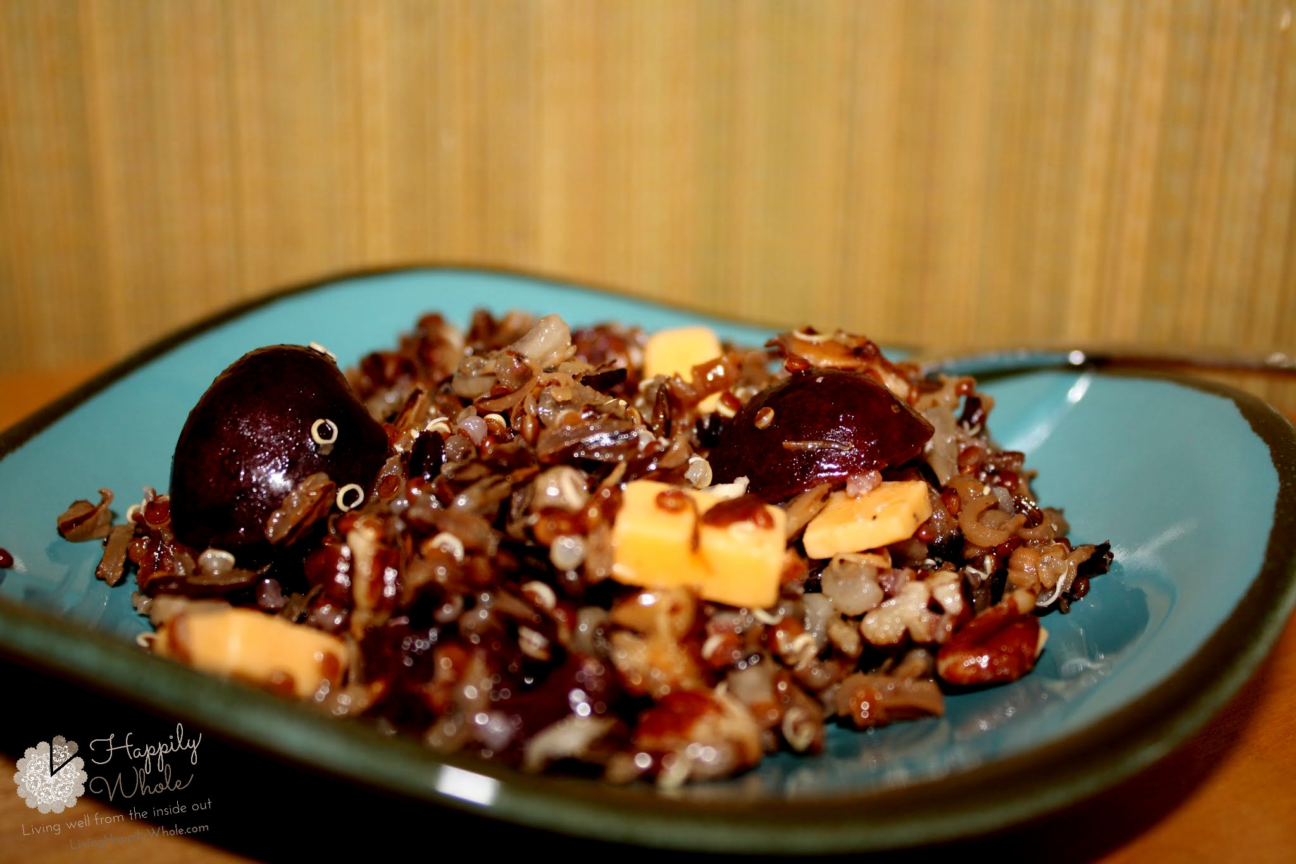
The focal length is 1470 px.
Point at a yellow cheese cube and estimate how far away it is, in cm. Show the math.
Position in the image: (254, 646)
Edge pixels: (158, 629), (347, 665)
Apparent size = sqrt((347 - 158)**2 + (665 - 629)**2) = 192 px
Actual size ~ 1.8 cm
Distance = focal length * actual size / apparent size = 1470 * 1.8 / 192 = 13.8 cm
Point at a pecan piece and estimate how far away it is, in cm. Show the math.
Position in the image: (994, 644)
Edge pixels: (941, 678), (1037, 618)
Apparent size = sqrt((1037 - 941)**2 + (678 - 618)**2) = 113 px
Actual size ~ 1.1 cm
Distance = focal length * actual size / apparent size = 1470 * 1.1 / 113 = 14.3 cm
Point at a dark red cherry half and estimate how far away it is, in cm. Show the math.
Position in the image: (267, 446)
Edge pixels: (174, 529), (345, 379)
Apparent size = sqrt((345 - 174)**2 + (529 - 379)**2) = 227 px
Actual size ~ 2.4 cm
Distance = focal length * actual size / apparent size = 1470 * 2.4 / 227 = 15.5 cm
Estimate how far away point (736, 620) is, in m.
0.146
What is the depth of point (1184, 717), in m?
0.121
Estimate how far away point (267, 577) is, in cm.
15.7
